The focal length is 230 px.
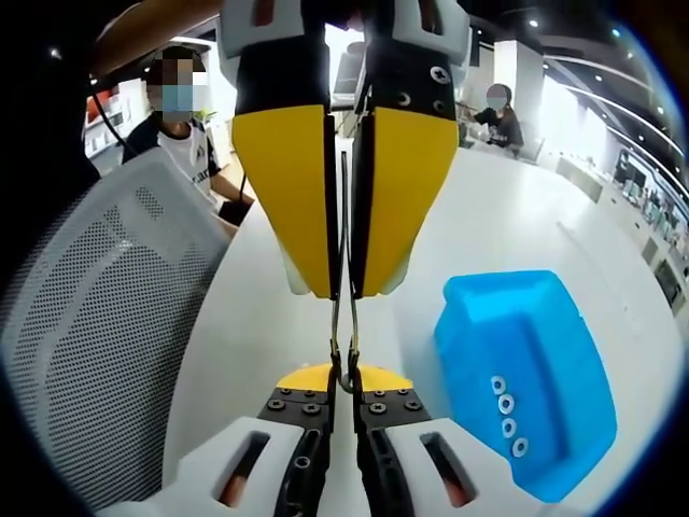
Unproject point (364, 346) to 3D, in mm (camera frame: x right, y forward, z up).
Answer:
(13, 161, -61)

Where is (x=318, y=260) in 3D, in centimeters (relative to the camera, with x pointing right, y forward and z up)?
(-0.7, 5.4, 0.1)

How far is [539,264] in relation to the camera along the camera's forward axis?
221 mm

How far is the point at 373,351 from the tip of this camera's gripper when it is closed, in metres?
0.035

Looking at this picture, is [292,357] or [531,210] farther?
[531,210]

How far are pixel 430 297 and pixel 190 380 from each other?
0.708 feet

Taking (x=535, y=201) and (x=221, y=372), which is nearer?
(x=221, y=372)

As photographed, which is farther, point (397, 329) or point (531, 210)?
point (531, 210)

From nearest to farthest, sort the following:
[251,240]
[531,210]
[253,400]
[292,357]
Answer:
1. [253,400]
2. [292,357]
3. [251,240]
4. [531,210]

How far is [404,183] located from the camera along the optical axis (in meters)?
0.048

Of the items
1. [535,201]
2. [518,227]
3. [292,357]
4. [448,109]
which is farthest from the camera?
[535,201]

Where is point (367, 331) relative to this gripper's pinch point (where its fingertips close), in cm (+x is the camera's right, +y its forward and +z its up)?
(1.2, 4.5, 0.9)

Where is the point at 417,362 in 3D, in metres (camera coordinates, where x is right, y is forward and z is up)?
(0.051, 0.149, -0.072)

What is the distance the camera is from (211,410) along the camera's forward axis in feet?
0.378

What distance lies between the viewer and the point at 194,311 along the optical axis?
7.81 inches

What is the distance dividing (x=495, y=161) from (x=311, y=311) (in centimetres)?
74.6

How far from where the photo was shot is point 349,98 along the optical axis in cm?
70.1

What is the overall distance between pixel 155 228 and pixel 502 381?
0.336 meters

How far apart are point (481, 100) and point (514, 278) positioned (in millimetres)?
2172

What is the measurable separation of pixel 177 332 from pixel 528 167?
103.0 centimetres

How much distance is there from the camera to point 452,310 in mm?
130

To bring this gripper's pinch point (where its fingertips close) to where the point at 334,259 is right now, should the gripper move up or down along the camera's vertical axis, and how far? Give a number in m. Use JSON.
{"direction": "up", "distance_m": 0.063}

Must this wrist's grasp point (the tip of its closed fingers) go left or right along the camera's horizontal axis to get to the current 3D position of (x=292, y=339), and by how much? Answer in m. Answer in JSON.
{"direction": "left", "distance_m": 0.046}

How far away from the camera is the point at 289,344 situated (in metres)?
0.162

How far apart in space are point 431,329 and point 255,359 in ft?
0.455

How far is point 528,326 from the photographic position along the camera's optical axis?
0.514 feet

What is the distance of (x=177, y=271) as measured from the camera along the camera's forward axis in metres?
0.188
